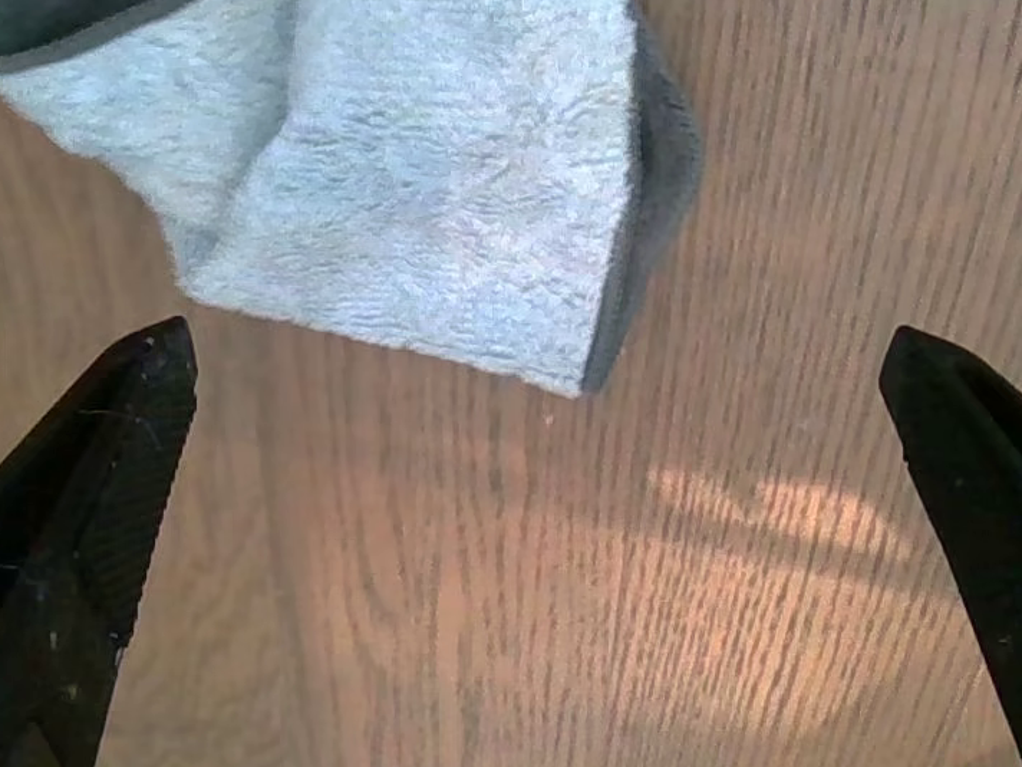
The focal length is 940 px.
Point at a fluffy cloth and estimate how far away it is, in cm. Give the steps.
Location: (369, 89)
Edge pixels: (49, 133), (695, 133)
Size in the image = 695 - 49 = 646 px
Physical size ~ 15.9 cm
Distance = focal length * physical size / size in the image = 940 * 15.9 / 646 = 23.1 cm
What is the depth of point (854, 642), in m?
0.33
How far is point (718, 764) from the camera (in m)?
0.36
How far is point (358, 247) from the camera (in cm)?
24.7
